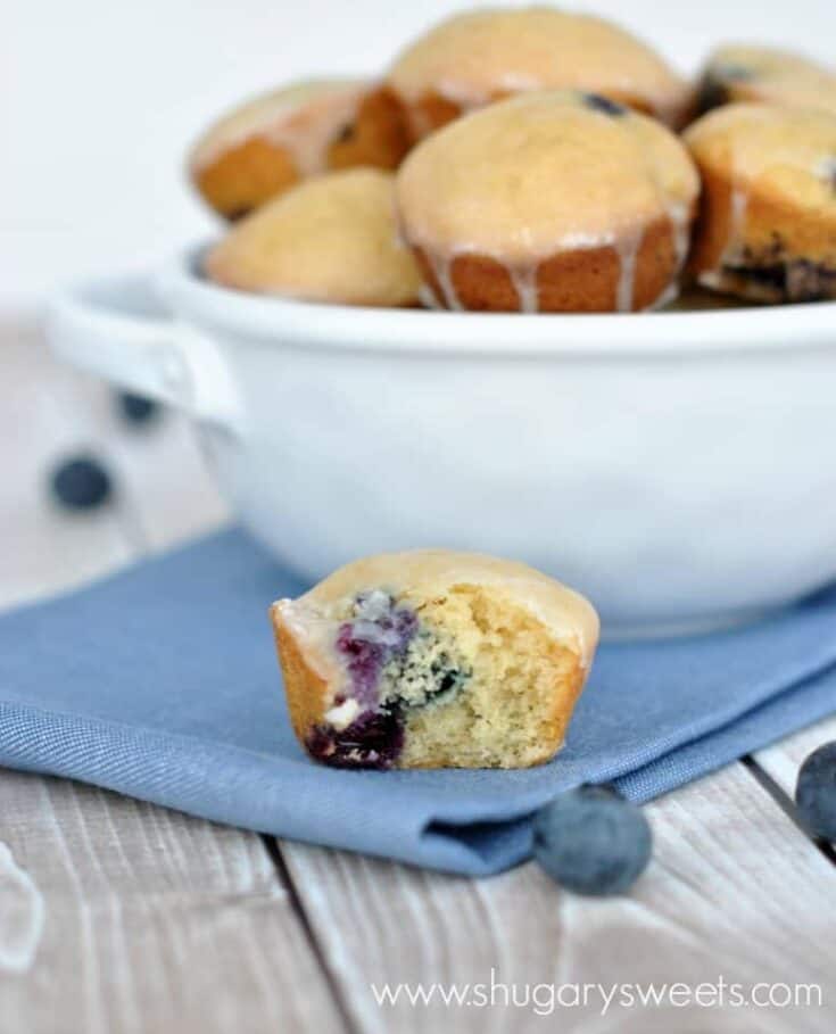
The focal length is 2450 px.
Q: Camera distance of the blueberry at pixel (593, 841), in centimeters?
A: 30.2
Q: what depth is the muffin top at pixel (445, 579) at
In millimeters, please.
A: 332
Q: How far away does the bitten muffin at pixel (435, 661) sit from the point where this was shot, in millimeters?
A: 331
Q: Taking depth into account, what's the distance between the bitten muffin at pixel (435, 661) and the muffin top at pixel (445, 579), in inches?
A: 0.4
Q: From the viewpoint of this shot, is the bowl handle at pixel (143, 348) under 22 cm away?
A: No.
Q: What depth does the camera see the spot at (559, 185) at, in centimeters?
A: 35.6
